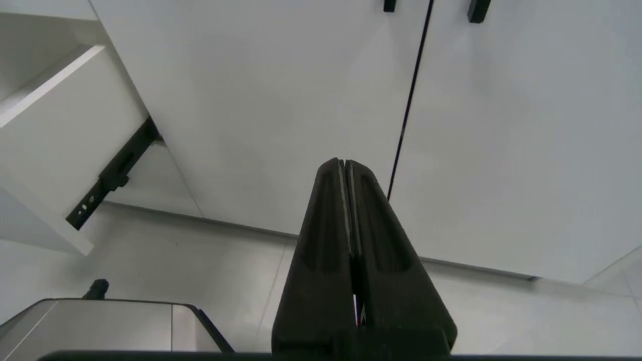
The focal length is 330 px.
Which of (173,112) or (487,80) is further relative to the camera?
(173,112)

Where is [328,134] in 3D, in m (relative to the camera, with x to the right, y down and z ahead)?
(0.012, -0.061, 0.471)

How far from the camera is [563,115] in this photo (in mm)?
367

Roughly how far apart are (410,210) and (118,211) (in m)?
0.749

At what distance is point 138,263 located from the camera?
0.769 metres

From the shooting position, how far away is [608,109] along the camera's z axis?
13.79 inches

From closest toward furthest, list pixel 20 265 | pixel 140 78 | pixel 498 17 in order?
pixel 498 17 < pixel 140 78 < pixel 20 265

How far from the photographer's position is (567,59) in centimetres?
32.3

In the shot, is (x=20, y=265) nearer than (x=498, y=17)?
No

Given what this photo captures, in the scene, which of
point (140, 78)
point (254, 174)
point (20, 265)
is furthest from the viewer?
point (20, 265)

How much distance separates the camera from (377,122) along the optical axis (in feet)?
1.429

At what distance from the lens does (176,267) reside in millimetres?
762

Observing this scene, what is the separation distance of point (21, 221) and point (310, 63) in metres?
0.394

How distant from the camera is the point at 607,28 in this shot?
0.972ft

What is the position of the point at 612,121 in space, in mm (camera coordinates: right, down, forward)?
(322, -61, 359)

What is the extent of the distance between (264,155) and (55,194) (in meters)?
0.280

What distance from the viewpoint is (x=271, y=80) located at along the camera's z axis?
0.422 m

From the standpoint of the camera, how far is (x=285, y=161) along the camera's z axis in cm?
53.6

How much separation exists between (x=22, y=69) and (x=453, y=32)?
75.8cm

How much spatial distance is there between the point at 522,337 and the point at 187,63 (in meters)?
0.748

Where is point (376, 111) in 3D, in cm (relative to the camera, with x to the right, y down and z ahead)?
(7.2, -8.4, 42.2)

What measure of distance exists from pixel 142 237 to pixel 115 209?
12.8cm

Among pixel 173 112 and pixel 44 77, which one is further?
pixel 44 77
